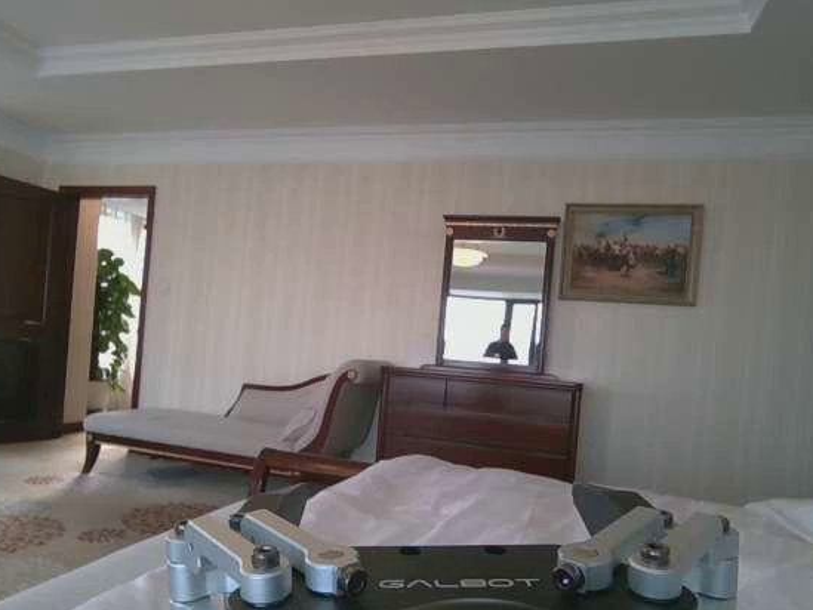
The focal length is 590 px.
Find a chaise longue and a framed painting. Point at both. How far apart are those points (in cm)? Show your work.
Chaise longue: at (323, 413), depth ≈ 323.6 cm
Framed painting: at (625, 253), depth ≈ 348.2 cm
Offset across the image ≈ 199.7 cm
Depth offset = 348.2 − 323.6 = 24.6 cm
Total distance = √(offset across the image² + depth offset²) = √(199.7² + 24.6²) = 201.2 cm
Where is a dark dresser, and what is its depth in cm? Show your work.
Pixel: (482, 419)
Edges: (381, 412), (577, 430)
Apparent span = √((577 − 381)² + (430 − 412)²) = 197 px
True span ≈ 110.4 cm
Depth = focal length × true span ÷ apparent span = 590 × 110.4 ÷ 197 = 330.6 cm
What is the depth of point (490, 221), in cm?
363.2
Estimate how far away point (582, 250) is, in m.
3.546
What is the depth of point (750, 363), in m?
3.299
